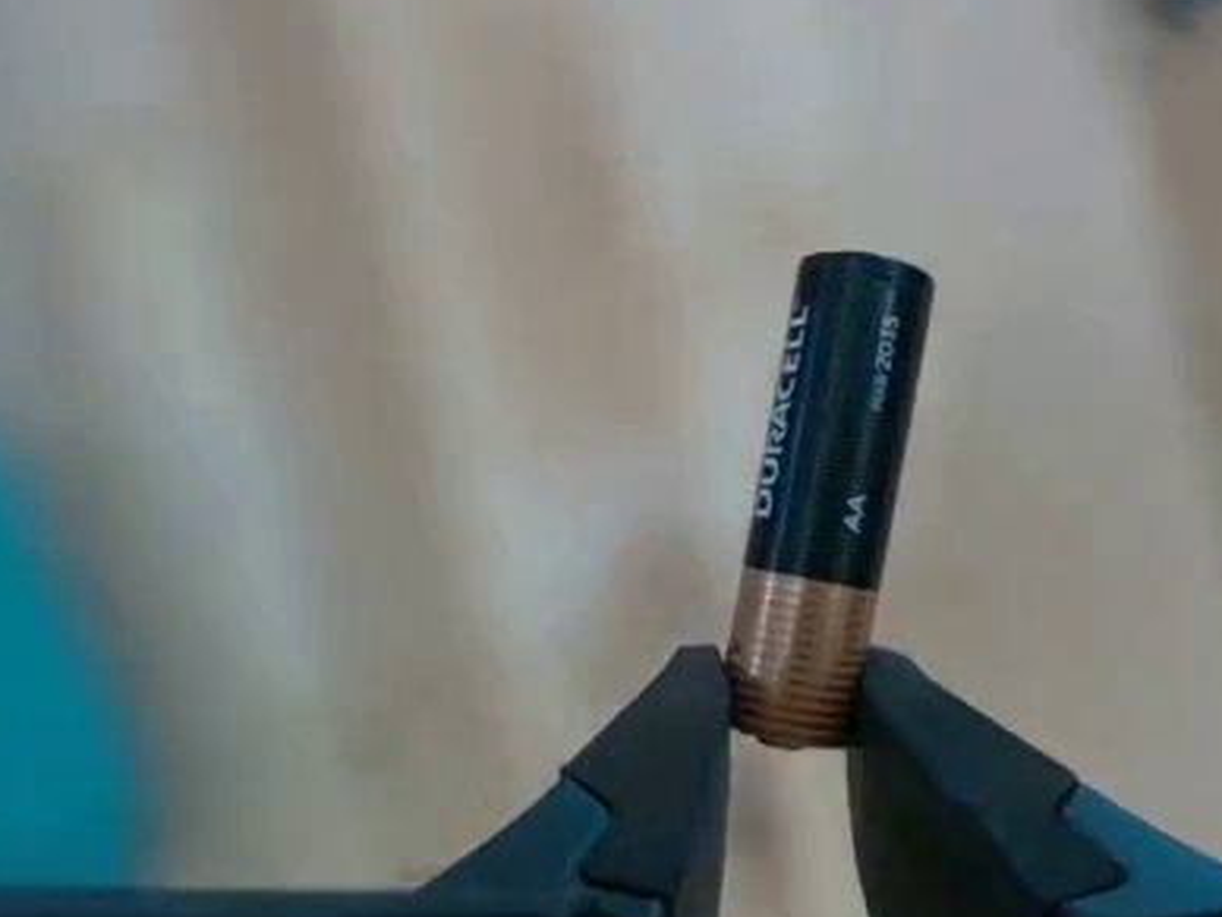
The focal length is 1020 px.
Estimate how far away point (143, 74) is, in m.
0.204
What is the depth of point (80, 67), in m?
0.206
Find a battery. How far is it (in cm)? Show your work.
Pixel: (848, 376)
Opposite edges: (779, 745), (869, 256)
Span in the image = √((869 - 779)² + (745 - 256)²) = 497 px
Real span ≈ 4.8 cm
Distance from the camera = focal length × real span / span in the image = 1020 × 4.8 / 497 = 9.9 cm
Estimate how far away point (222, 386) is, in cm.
20.4
